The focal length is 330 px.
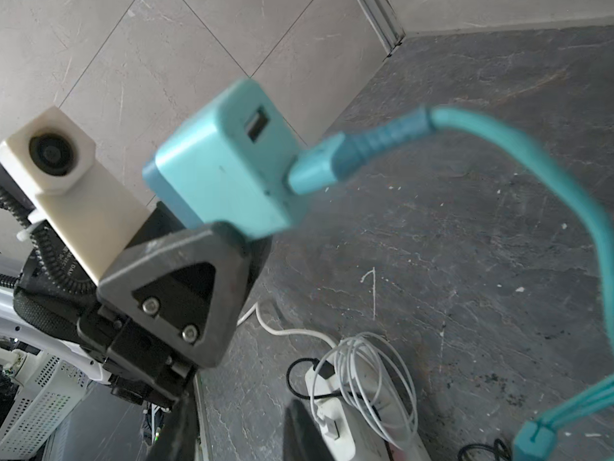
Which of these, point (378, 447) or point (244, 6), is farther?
point (244, 6)

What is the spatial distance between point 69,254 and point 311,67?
0.69m

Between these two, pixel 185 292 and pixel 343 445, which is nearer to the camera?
pixel 185 292

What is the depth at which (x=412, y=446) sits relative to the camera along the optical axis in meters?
0.31

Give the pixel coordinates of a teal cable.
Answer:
[502, 144]

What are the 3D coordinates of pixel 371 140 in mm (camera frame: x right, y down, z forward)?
(15, -20, 84)

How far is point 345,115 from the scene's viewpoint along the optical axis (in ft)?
2.38

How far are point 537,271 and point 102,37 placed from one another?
0.73 metres

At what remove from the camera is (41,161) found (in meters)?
0.13

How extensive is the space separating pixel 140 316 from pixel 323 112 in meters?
0.75

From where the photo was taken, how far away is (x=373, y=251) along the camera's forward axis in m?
0.48

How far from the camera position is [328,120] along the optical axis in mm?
828

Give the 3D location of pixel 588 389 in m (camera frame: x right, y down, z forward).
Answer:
(0.200, 0.108, 0.293)

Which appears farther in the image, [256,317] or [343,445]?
[256,317]

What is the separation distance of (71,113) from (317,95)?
53.6 cm

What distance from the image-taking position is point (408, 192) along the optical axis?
502 mm

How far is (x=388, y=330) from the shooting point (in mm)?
407

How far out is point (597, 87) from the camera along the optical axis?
42.3 cm
